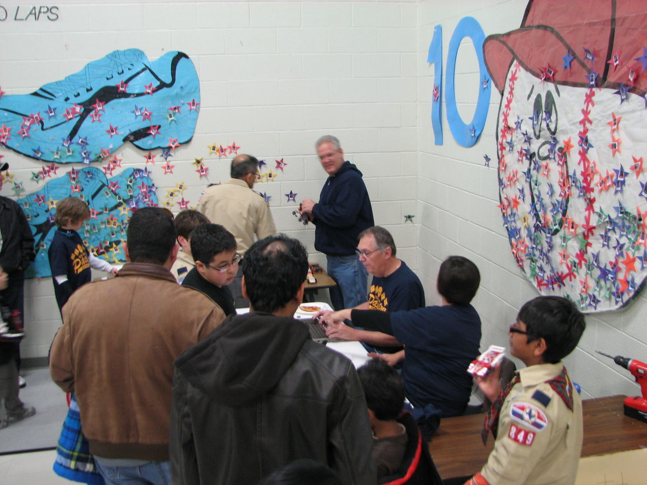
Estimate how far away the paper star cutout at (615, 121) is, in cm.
243.8
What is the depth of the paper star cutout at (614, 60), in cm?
238.9
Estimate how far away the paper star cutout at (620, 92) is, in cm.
237.1
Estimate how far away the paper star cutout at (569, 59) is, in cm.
270.0
